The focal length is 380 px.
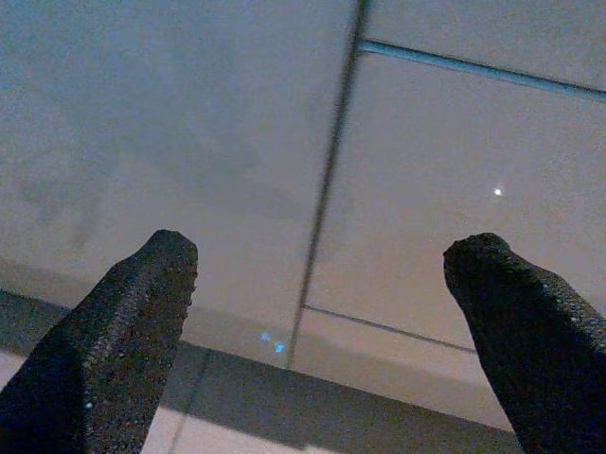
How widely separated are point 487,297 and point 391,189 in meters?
0.155

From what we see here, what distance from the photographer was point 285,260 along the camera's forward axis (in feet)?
1.107

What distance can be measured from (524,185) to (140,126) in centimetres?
23.1

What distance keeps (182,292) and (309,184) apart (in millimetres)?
169

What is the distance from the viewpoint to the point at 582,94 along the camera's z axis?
0.540 ft

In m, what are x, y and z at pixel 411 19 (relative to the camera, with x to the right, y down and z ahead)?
(0.044, -0.084, 0.157)

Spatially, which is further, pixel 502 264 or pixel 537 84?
pixel 537 84

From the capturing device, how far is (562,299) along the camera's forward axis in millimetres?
67

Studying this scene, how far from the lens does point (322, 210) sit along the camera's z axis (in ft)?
0.881

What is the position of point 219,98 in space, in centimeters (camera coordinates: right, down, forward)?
(-4.6, -6.8, 20.9)

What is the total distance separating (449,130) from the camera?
194 mm

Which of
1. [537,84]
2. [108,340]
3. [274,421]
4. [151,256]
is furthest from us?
[274,421]

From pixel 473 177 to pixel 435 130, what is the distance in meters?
0.040

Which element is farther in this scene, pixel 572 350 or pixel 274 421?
pixel 274 421

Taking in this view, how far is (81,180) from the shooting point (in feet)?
1.012

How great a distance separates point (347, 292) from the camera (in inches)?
14.03

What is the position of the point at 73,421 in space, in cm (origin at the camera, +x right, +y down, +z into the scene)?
(-3.2, 2.8, 5.3)

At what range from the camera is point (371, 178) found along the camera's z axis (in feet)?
0.761

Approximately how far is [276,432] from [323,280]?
0.413m

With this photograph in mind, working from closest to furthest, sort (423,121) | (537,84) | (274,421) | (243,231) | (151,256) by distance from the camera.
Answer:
1. (151,256)
2. (537,84)
3. (423,121)
4. (243,231)
5. (274,421)

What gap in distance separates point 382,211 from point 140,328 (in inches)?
8.06

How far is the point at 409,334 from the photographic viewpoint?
396mm

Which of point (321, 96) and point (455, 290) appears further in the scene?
point (321, 96)
